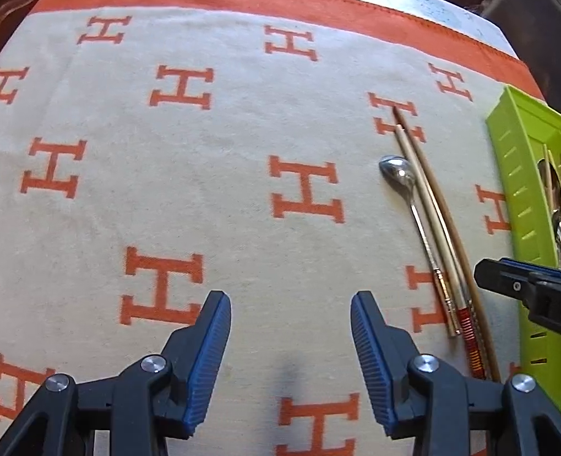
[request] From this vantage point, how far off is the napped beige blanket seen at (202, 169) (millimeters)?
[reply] about 210 mm
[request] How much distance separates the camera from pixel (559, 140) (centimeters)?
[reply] about 28.2 cm
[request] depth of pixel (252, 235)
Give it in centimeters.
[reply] about 20.1 cm
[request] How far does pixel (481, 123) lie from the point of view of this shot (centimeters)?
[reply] about 28.7 cm
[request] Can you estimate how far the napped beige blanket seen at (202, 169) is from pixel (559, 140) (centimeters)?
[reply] about 38.1 cm
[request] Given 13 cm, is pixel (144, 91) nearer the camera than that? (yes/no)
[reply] no
